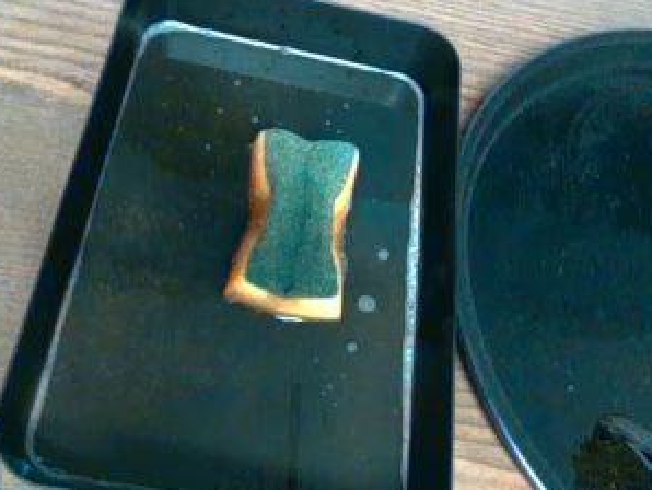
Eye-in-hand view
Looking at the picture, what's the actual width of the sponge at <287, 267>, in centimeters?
The real width of the sponge at <287, 267> is roughly 4.6 centimeters.
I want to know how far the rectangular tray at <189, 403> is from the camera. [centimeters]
The distance from the camera to the rectangular tray at <189, 403> is 32.4 centimeters.
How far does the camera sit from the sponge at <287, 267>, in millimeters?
Relative to the camera, the sponge at <287, 267> sits at a depth of 334 millimeters.
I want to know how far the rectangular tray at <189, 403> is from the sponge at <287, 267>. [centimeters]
The direct distance between the rectangular tray at <189, 403> and the sponge at <287, 267> works out to 7.6 centimeters.
